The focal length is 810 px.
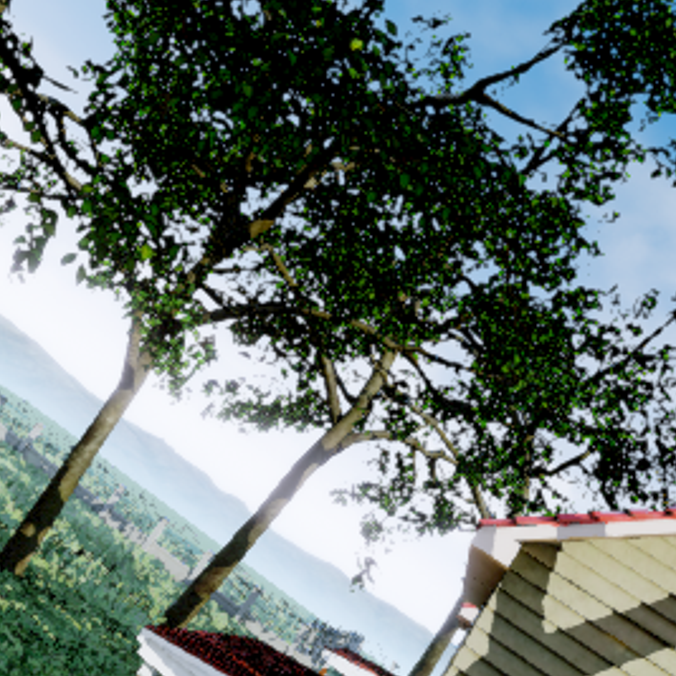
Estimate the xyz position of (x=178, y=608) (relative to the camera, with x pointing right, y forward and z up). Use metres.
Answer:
(-5.61, 28.93, -9.53)

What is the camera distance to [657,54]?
55.9 ft

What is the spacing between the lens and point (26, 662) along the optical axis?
1682 cm

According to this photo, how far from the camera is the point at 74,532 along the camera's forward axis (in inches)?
1282

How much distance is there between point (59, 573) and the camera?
25.9 m

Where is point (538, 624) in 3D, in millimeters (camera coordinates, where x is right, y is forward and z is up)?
(2266, 9222, -3220)

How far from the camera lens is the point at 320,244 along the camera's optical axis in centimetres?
3519

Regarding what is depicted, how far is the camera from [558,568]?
939 cm

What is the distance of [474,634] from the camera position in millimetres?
9271

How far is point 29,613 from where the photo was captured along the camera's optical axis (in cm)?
1996

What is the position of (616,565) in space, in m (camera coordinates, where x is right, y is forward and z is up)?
(3.20, 9.33, -2.60)

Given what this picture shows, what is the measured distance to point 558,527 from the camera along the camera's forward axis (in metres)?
9.30

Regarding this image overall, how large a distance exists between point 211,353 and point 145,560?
2545 centimetres
